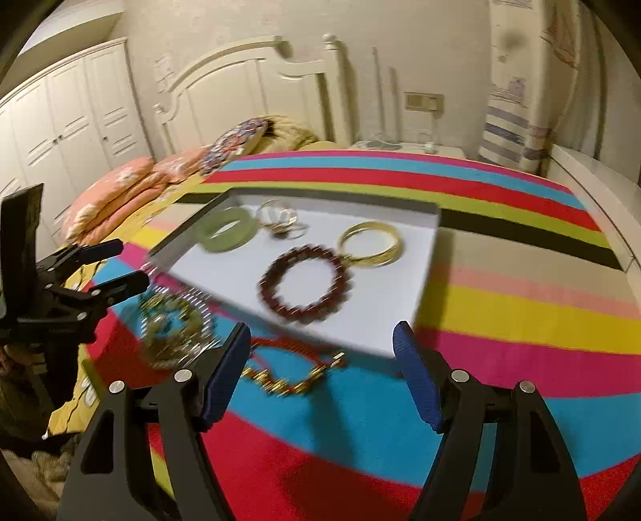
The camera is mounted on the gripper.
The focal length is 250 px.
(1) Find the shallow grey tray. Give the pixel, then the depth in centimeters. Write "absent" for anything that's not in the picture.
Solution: [341, 200], 27.7 cm
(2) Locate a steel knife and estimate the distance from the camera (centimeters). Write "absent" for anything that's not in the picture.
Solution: absent
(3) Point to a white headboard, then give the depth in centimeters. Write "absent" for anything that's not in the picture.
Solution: [248, 88], 105.5 cm
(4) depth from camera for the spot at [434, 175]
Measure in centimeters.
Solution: Somewhere near 34.9 cm.
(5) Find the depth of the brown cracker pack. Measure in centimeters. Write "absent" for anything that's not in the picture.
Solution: absent
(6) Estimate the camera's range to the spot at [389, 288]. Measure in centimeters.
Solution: The depth is 19.3 cm.
